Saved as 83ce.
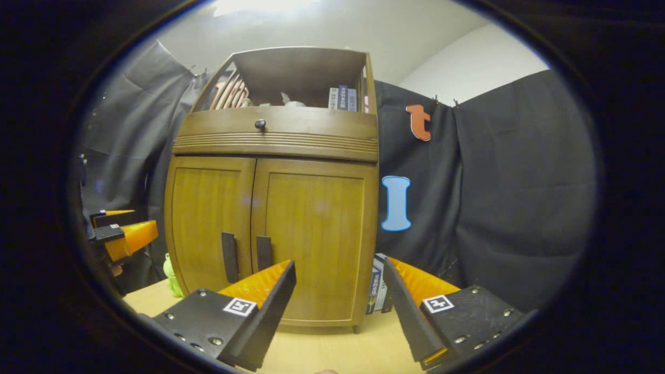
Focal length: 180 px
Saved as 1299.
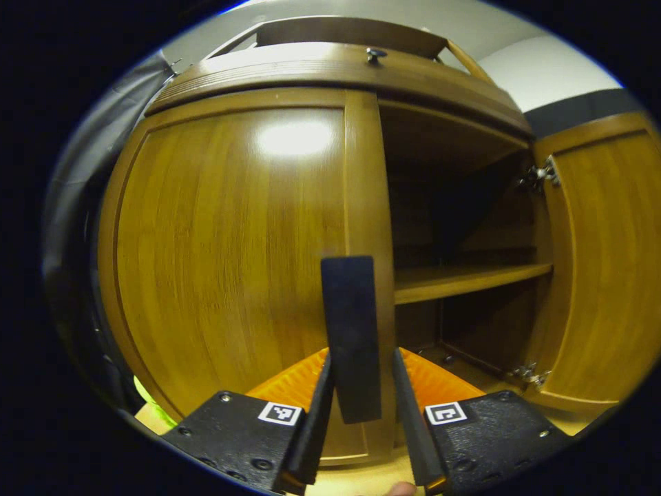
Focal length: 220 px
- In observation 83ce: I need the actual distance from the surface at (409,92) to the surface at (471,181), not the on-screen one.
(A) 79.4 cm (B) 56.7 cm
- (A) 79.4 cm
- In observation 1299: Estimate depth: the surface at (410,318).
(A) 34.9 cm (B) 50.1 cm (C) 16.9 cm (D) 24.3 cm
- (B) 50.1 cm
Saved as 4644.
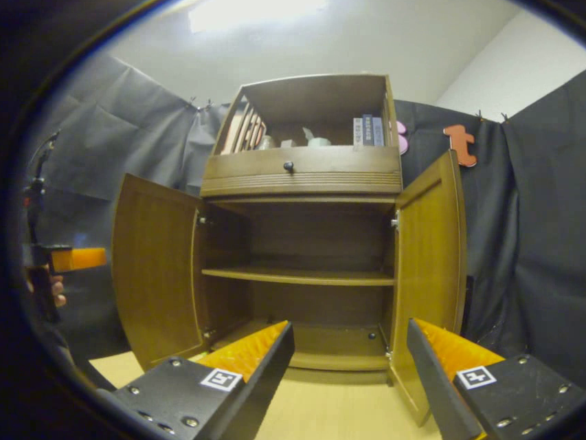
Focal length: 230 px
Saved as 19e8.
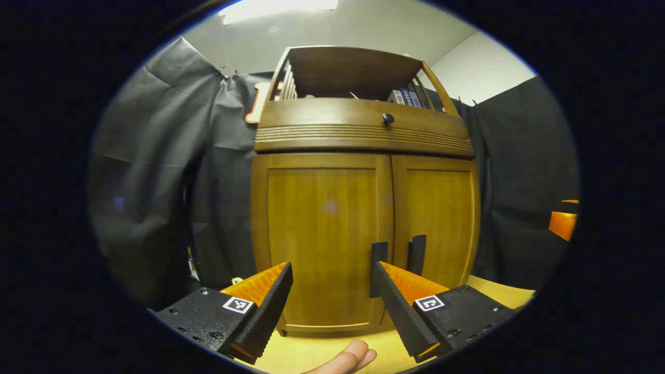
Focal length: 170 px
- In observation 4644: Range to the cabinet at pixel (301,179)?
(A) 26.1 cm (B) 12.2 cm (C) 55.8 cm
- (C) 55.8 cm
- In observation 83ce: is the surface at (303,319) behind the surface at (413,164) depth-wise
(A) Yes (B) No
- (B) No
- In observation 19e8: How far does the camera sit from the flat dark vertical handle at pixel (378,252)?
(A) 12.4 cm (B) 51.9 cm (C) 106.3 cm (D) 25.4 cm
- (D) 25.4 cm
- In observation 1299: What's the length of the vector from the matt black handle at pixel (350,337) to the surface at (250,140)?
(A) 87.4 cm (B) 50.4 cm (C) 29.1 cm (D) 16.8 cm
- (D) 16.8 cm
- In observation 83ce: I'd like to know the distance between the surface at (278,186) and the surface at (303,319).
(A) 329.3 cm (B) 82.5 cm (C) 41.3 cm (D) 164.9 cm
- (C) 41.3 cm
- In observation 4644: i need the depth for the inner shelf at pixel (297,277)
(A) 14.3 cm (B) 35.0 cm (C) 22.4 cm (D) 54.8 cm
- (D) 54.8 cm
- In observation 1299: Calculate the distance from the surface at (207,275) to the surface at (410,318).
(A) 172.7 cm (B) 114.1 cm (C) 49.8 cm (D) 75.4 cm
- (C) 49.8 cm
